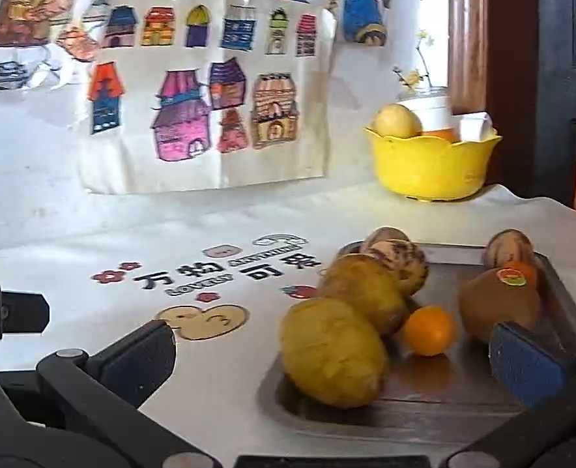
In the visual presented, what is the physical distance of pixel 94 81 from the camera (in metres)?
0.506

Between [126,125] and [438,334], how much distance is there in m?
0.427

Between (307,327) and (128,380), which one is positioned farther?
(307,327)

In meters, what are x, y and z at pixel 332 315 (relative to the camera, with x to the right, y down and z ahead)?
(0.024, 0.044, 0.260)

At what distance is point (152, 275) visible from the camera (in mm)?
448

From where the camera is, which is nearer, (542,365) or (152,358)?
(542,365)

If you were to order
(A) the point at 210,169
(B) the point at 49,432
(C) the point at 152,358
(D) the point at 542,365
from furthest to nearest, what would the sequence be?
(A) the point at 210,169 → (C) the point at 152,358 → (D) the point at 542,365 → (B) the point at 49,432

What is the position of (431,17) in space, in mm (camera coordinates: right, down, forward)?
(248, -383, 776)

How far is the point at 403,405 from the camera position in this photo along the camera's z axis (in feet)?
0.855

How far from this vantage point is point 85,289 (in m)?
0.412

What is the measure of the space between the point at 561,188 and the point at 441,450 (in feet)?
2.742

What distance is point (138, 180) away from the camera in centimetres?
56.2

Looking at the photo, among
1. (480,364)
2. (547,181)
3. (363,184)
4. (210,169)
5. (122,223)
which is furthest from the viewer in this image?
(547,181)

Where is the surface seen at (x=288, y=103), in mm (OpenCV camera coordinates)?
(-1, -185, 680)

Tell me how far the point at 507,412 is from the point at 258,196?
0.500m

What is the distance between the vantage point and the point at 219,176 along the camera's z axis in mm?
636

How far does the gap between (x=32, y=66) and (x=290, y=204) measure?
394 mm

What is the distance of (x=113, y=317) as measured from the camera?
363 mm

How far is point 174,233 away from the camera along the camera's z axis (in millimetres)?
569

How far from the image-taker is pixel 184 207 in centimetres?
61.9

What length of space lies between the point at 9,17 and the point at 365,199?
54.4 centimetres

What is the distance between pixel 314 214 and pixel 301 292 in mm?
243

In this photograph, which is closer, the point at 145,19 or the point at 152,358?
the point at 152,358
